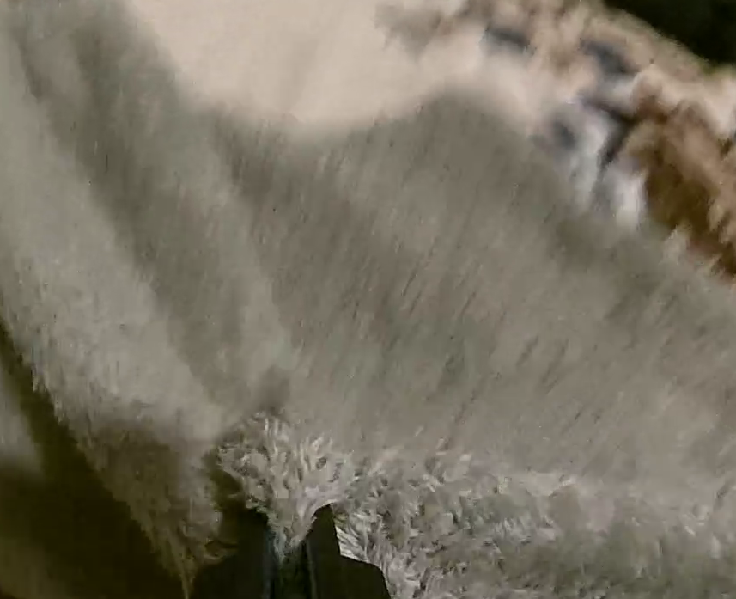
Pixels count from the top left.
The actual distance between the spot at (188,58) and the spot at (329,429) is close to 8.2 inches.
Along the camera's viewing axis, the spot at (571,295) is 8.3 inches out.
Seen from the camera, the spot at (188,58) lies at a depth of 9.8 inches.
